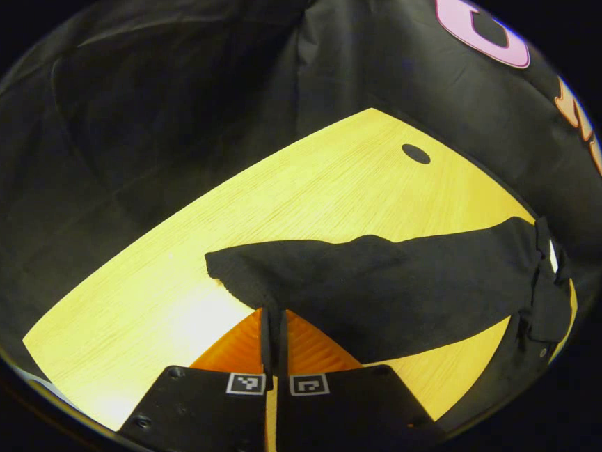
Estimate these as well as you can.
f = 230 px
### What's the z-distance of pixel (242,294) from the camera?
I'd estimate 16.3 cm.

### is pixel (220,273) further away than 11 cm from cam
Yes

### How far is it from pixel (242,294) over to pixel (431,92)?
64.8 cm or so.

